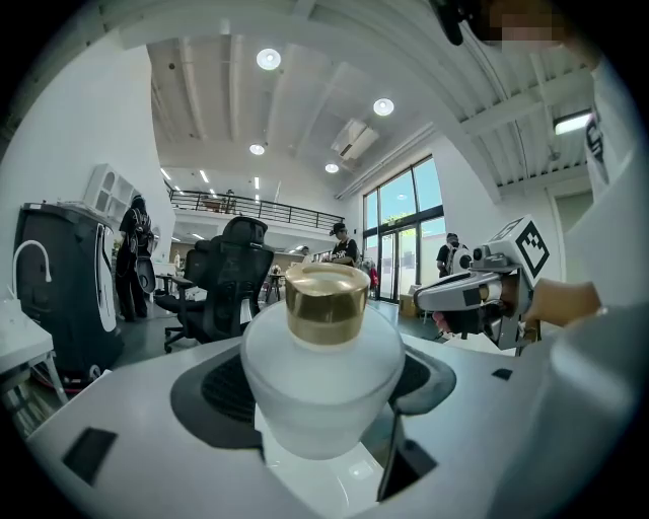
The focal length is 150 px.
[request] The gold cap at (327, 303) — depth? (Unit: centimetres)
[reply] 6
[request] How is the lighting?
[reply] Bright, with ceiling lights and daylight.
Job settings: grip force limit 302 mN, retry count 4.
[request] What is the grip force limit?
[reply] 302 mN
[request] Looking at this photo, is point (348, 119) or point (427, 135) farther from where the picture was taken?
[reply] point (348, 119)
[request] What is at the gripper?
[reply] A frosted white container with a shiny gold top appears to be held at the gripper.
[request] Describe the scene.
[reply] A wide fisheye view shows a bright, high-ceilinged indoor space with white walls, tall windows and an upper level with a railing. A frosted container with a gold top is in the foreground, with a black office chair behind it. A few people are in the background, and a handheld device with a black-and-white marker is at the right.
